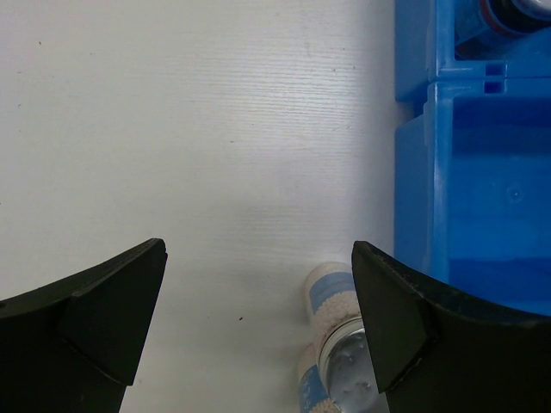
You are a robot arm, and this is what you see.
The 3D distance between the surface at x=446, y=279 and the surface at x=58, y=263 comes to 352 millimeters.
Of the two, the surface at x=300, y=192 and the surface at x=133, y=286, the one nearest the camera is the surface at x=133, y=286.
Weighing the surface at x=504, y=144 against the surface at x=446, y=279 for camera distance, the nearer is the surface at x=446, y=279.
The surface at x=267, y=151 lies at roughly 324 millimeters from the camera.
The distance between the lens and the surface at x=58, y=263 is 342 millimeters.
